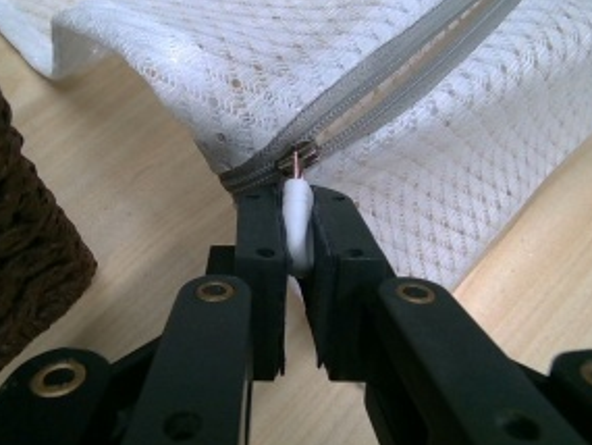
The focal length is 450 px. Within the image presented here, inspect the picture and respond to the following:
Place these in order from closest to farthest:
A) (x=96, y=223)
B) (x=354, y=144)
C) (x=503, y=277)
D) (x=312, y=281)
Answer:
(x=312, y=281) < (x=354, y=144) < (x=96, y=223) < (x=503, y=277)

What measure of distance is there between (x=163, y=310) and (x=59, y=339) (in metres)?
0.031

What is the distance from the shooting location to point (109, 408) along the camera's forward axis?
5.8 cm

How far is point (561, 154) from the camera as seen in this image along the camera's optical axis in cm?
17.9

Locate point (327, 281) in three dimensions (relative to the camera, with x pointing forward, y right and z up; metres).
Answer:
(0.081, 0.005, -0.011)

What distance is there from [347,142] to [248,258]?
5.5 centimetres

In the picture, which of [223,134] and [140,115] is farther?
[140,115]

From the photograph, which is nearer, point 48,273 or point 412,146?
point 48,273

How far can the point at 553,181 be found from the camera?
183 millimetres

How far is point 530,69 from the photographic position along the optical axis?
0.473 feet

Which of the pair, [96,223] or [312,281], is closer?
[312,281]

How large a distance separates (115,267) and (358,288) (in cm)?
8.9

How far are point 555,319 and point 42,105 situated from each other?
0.639 feet

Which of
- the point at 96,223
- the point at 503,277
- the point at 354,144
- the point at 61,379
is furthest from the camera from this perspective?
the point at 503,277

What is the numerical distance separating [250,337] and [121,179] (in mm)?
103

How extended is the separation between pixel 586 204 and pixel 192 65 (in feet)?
0.526

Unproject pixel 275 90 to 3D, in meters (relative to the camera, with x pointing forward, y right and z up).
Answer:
(0.105, -0.005, 0.031)

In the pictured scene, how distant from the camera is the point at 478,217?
0.151 metres

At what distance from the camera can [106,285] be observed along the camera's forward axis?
135 mm

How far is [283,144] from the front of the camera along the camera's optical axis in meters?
0.107

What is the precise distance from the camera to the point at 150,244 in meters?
0.143

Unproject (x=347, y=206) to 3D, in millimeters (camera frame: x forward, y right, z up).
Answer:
(99, 11, 3)

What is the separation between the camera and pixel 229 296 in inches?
2.82
